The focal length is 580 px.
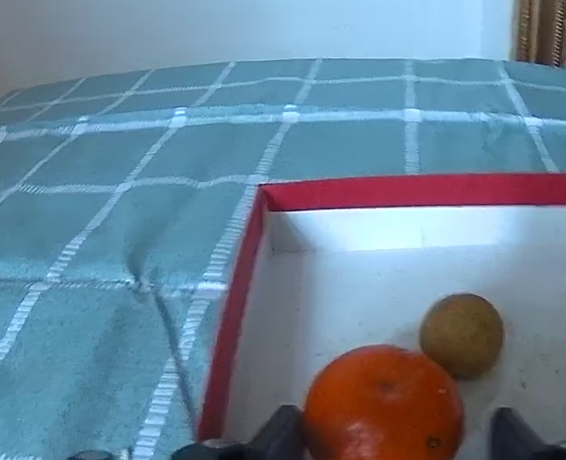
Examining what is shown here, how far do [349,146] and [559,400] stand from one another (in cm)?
23.6

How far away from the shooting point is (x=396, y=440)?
0.133 metres

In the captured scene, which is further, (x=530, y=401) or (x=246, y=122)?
(x=246, y=122)

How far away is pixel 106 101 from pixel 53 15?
0.318 meters

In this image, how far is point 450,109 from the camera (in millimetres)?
421

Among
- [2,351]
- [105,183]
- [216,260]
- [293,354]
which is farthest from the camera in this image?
[105,183]

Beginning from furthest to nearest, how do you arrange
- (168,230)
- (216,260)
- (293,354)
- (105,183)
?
(105,183)
(168,230)
(216,260)
(293,354)

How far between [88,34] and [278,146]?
0.506 meters

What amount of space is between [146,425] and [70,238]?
0.149 metres

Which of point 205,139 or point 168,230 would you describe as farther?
point 205,139

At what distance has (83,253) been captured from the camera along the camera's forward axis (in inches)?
11.28

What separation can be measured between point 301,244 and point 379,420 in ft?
0.430

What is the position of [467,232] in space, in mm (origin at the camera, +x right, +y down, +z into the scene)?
(83, 0, 249)

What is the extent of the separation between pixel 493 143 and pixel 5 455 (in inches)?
13.15

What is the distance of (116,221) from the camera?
1.024 ft

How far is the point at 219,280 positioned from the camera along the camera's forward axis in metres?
0.253

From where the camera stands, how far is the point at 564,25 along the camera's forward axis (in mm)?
701

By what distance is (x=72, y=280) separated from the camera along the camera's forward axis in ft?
0.872

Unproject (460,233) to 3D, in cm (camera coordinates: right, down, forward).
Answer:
(7.9, 0.1, 25.0)

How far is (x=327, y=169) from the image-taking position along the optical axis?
0.342 m

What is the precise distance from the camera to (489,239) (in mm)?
249

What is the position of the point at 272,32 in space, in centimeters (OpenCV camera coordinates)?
(-2.2, -27.4, 77.1)

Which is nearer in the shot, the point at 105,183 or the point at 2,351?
the point at 2,351
